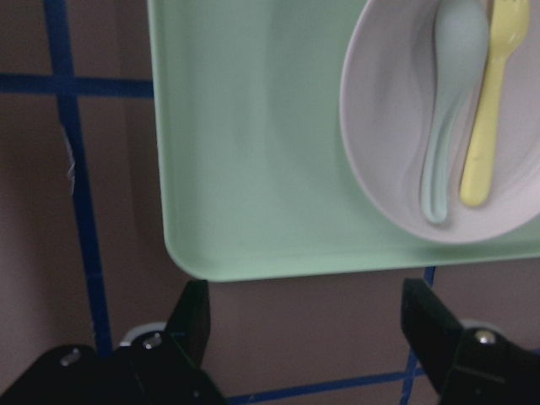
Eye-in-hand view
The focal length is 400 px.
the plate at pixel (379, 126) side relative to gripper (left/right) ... right
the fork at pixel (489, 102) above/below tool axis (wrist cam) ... 0.080 metres up
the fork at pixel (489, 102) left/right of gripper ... right
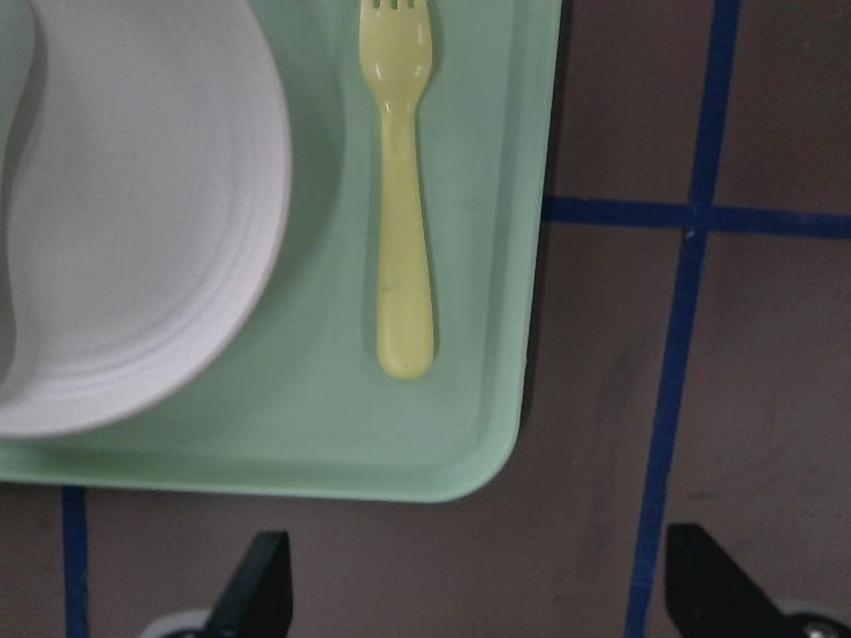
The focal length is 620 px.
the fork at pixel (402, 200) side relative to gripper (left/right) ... left
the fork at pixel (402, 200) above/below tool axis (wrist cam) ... 0.095 metres up
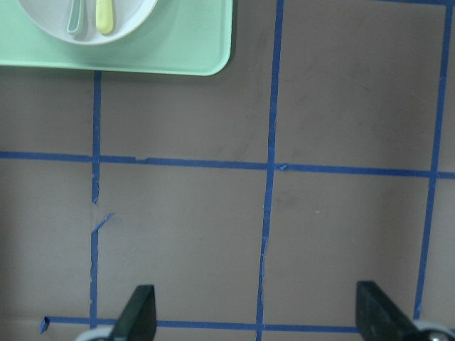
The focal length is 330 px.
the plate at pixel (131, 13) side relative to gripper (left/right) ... left
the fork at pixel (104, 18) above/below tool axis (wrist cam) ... 0.229 metres up
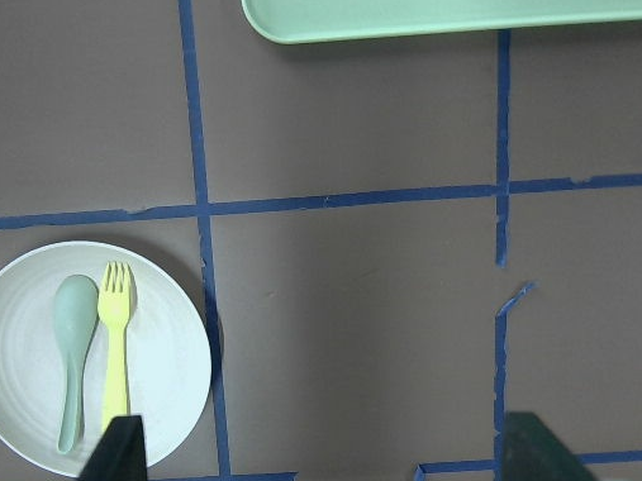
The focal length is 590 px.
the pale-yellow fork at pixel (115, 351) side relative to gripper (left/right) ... left
